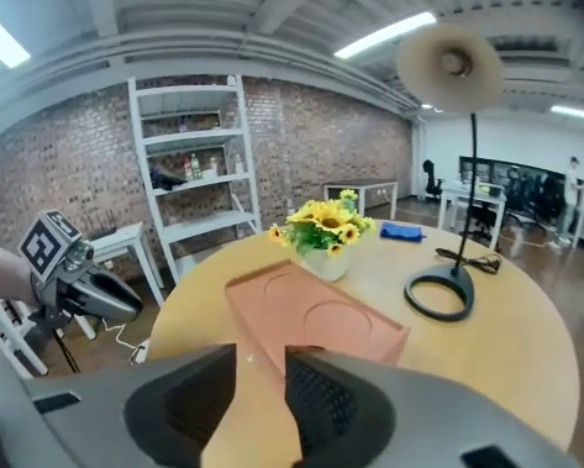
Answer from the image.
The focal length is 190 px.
Answer this for the image: the spot at (238, 311) closer to the camera than the spot at (212, 135)?

Yep

Compute the depth of the point at pixel (316, 319) in camera coordinates.

0.21 m

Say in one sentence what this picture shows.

A wide-angle view from a gripper shows a round wooden table with a reddish-brown tray, a pot of yellow flowers and a lamp on it, in a room with brick walls.

Estimate how far the spot at (212, 135) lies from the point at pixel (316, 319) in the physical scene.

1.71 m

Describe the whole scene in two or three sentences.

A light wooden table holds a reddish-brown tray, a white pot of yellow flowers, a folded blue item and a lamp with a dark round base. Behind it are a brick wall, a white shelving unit and some desks, with a person standing at the far right. Another gripper with a black-and-white marker on it is at the left, and the open jaws of the camera's own gripper are at the bottom.

Who's closer to the camera, the spot at (179, 271) or the spot at (373, 162)?

The spot at (179, 271)

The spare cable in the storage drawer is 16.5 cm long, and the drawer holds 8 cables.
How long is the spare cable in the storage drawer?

16.5 cm

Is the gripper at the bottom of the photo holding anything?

No, its jaws are open and nothing is held between them.

